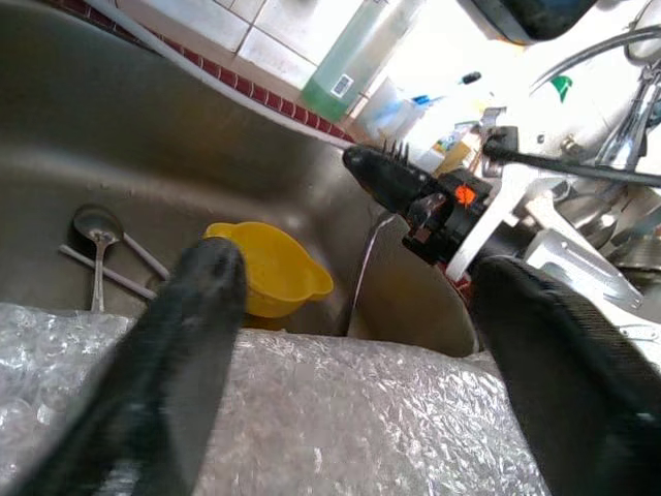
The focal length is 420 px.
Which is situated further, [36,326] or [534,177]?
[534,177]

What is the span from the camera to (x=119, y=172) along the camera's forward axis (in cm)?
41.9

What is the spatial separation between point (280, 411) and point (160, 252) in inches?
12.74

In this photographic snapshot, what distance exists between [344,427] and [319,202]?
43.4cm

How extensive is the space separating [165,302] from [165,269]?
1.131ft

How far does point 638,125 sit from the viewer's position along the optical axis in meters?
0.546

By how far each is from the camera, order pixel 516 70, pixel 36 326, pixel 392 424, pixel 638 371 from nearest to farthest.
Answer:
1. pixel 638 371
2. pixel 36 326
3. pixel 392 424
4. pixel 516 70

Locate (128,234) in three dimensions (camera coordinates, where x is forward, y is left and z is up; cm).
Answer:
(39.6, 19.8, 1.3)

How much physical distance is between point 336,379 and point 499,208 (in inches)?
5.95

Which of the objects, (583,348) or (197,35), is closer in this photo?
(583,348)

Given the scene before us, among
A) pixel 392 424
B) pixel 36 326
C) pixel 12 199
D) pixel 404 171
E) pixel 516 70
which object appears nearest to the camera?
pixel 36 326

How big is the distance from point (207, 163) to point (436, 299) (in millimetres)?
299

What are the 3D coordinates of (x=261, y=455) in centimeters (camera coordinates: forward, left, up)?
(11.4, 2.0, -5.8)

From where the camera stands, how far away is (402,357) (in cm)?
19.0

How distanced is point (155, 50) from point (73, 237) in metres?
0.176

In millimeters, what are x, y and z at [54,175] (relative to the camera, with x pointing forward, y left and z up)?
(376, 256, 66)

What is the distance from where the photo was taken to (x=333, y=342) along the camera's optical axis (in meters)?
0.165

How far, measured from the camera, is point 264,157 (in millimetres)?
496

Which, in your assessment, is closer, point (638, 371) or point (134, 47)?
point (638, 371)

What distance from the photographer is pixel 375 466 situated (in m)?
0.141

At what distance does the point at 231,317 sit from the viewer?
0.088m

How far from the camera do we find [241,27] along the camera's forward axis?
0.460m

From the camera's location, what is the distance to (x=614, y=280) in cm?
22.6
